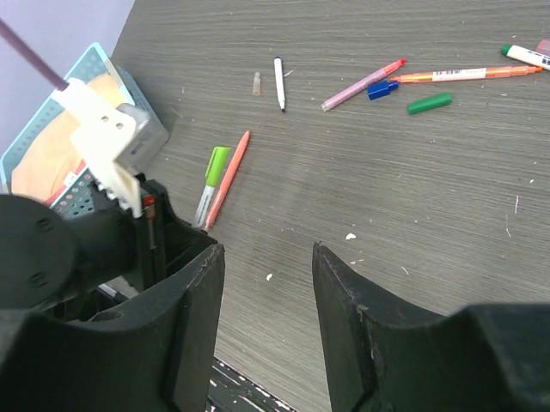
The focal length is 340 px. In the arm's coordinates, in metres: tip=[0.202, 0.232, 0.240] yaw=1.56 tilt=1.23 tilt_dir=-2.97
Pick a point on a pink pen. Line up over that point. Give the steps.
Pink pen: at (384, 72)
Spot straight below the gripper: (371, 289)
Error right in the image ≈ 0.041 m
Error up in the image ≈ 0.237 m
Image right, in the arm's axes = (cos(yaw), sin(yaw)) = (cos(1.56), sin(1.56)) = (0.011, 1.000)
Image up, in the arm's axes = (-sin(yaw), cos(yaw)) = (-1.000, 0.011)
Move = error right · image right + error up · image up = 0.041 · (0.011, 1.000) + 0.237 · (-1.000, 0.011) = (-0.237, 0.044) m
Target = tip + move = (0.202, 0.232) + (-0.237, 0.044) = (-0.035, 0.276) m
Distance to move = √((-0.237)² + 0.044²) = 0.241 m
Lined up to begin with (within 0.02 m)? 0.241 ≥ 0.02, so no
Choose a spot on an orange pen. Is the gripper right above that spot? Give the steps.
Orange pen: at (241, 148)
Spot straight below the gripper: (371, 289)
Error right in the image ≈ -0.149 m
Error up in the image ≈ 0.189 m
Image right, in the arm's axes = (cos(yaw), sin(yaw)) = (cos(1.56), sin(1.56)) = (0.011, 1.000)
Image up, in the arm's axes = (-sin(yaw), cos(yaw)) = (-1.000, 0.011)
Move = error right · image right + error up · image up = -0.149 · (0.011, 1.000) + 0.189 · (-1.000, 0.011) = (-0.191, -0.147) m
Target = tip + move = (0.202, 0.232) + (-0.191, -0.147) = (0.011, 0.085) m
Distance to move = √((-0.191)² + (-0.147)²) = 0.241 m
Lined up (within 0.02 m)? 0.241 ≥ 0.02, so no
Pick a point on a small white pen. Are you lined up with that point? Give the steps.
Small white pen: at (278, 62)
Spot straight below the gripper: (371, 289)
Error right in the image ≈ -0.092 m
Error up in the image ≈ 0.304 m
Image right, in the arm's axes = (cos(yaw), sin(yaw)) = (cos(1.56), sin(1.56)) = (0.011, 1.000)
Image up, in the arm's axes = (-sin(yaw), cos(yaw)) = (-1.000, 0.011)
Move = error right · image right + error up · image up = -0.092 · (0.011, 1.000) + 0.304 · (-1.000, 0.011) = (-0.305, -0.089) m
Target = tip + move = (0.202, 0.232) + (-0.305, -0.089) = (-0.103, 0.143) m
Distance to move = √((-0.305)² + (-0.089)²) = 0.318 m
Lined up (within 0.02 m)? 0.318 ≥ 0.02, so no
